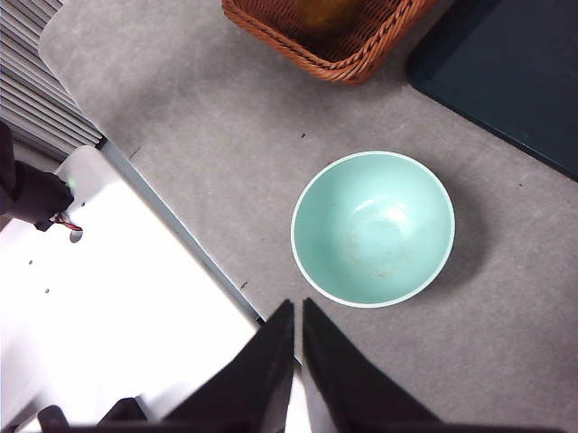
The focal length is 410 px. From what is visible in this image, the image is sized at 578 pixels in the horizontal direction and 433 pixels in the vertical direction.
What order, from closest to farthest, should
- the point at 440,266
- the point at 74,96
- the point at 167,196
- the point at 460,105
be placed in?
the point at 440,266 → the point at 460,105 → the point at 167,196 → the point at 74,96

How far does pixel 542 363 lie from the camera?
28.3cm

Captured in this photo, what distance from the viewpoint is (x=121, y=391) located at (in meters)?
0.389

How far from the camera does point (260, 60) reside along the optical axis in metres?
0.458

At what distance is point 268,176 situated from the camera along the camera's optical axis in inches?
16.07

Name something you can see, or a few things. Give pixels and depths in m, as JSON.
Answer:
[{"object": "bowl", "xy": [373, 227], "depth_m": 0.347}]

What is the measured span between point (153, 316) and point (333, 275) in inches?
7.72

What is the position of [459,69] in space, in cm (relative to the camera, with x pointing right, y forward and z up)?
(14.6, 36.6, 13.1)

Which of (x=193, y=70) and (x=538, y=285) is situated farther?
(x=193, y=70)

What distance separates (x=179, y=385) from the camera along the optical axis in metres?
0.370

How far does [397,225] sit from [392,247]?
0.019 meters

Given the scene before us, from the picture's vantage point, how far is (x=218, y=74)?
18.65 inches

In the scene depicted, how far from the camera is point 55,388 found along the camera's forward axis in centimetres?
41.8

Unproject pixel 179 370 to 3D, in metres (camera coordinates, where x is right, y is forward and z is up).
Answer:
(-0.107, 0.375, -0.143)

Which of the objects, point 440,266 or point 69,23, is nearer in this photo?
point 440,266

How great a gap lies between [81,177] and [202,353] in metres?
0.277

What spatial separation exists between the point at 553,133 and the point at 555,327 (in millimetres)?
148

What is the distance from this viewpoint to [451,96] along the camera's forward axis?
360 mm
